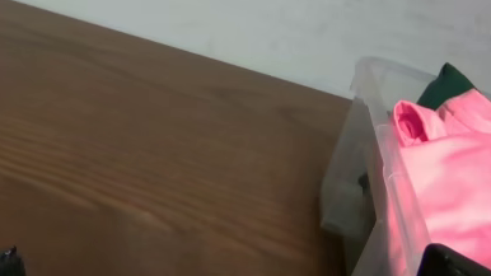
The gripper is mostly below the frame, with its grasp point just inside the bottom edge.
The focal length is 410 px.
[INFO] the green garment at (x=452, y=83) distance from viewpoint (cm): 33
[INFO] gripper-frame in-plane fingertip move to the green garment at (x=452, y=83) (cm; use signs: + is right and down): [20, 5]
